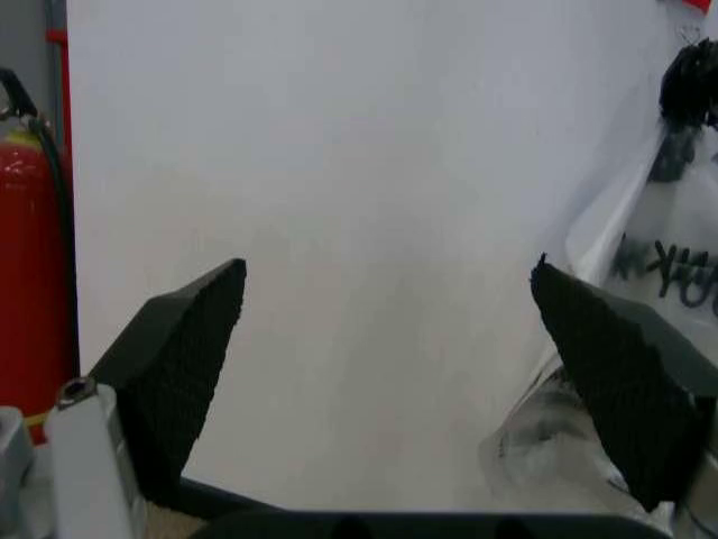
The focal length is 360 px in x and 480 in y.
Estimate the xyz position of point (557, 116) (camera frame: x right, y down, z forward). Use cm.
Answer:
(24.5, -14.4, 45.0)

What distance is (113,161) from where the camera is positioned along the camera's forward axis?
53.2 cm

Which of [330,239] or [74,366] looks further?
[74,366]

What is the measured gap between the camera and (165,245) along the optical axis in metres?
0.542

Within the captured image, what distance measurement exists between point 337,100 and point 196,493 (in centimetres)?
52.0

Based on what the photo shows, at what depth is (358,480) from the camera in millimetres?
564

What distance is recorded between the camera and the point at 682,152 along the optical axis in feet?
1.354

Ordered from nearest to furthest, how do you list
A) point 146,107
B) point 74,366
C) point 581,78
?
1. point 581,78
2. point 146,107
3. point 74,366

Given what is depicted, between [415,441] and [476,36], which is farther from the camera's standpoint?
[415,441]

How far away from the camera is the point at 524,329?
49.4cm

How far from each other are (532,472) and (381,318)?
0.876 feet

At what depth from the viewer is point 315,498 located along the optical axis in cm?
57.8

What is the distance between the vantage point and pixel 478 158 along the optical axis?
469 mm

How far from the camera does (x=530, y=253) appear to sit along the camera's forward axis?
0.479m

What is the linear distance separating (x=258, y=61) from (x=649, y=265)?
1.738ft

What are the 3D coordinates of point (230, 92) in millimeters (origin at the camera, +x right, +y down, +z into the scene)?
(-176, -183, 495)

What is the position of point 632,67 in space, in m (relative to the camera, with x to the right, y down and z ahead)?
(0.325, -0.182, 0.432)

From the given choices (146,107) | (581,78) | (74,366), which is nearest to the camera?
(581,78)

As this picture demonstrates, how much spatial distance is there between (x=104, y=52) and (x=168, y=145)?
131 millimetres

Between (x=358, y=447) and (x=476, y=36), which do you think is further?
(x=358, y=447)

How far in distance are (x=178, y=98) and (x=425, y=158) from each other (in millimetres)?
348

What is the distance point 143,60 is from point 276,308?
1.049 feet

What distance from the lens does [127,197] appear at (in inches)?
21.17
